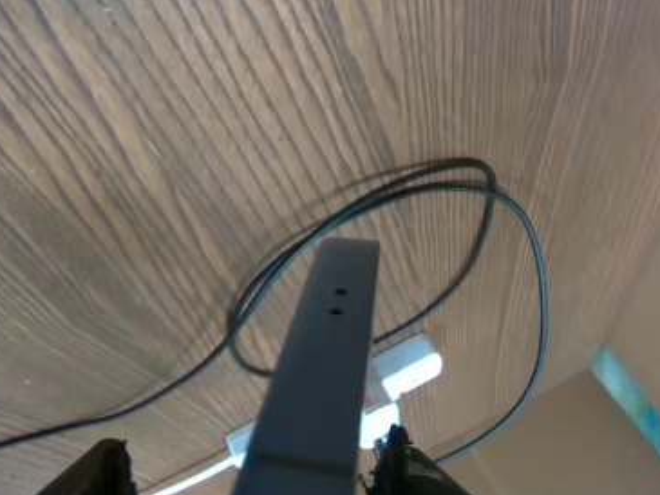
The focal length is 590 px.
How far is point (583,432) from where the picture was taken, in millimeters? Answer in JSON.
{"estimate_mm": 856}
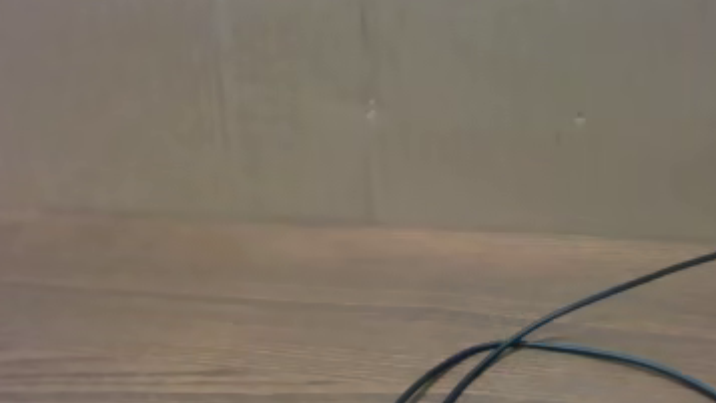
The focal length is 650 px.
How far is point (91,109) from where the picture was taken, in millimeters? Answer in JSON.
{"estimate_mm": 701}
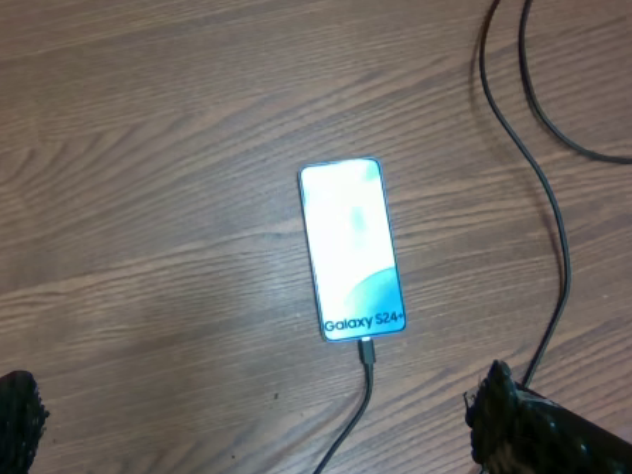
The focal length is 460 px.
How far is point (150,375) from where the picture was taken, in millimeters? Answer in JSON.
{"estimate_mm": 379}
